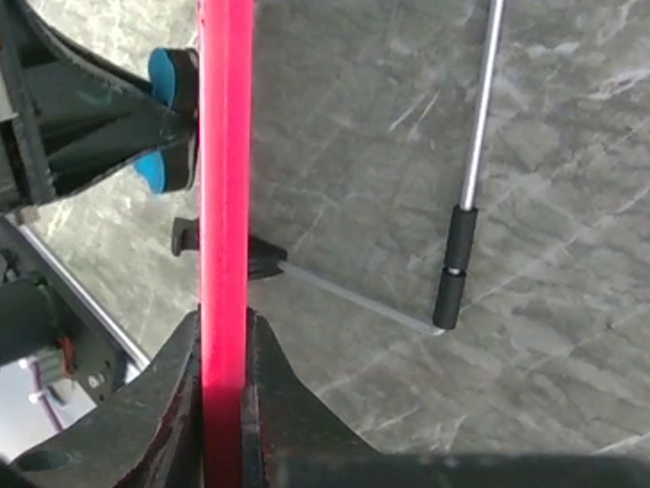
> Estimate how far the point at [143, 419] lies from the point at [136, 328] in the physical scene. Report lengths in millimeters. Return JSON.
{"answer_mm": 433}
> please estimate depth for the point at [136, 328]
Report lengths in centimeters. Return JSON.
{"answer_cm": 50.2}
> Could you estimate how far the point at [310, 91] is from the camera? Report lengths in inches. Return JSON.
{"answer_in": 13.3}
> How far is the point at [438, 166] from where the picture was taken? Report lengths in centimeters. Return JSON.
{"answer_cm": 30.3}
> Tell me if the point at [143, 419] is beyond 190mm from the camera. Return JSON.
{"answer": false}
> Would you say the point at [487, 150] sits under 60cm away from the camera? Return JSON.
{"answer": true}
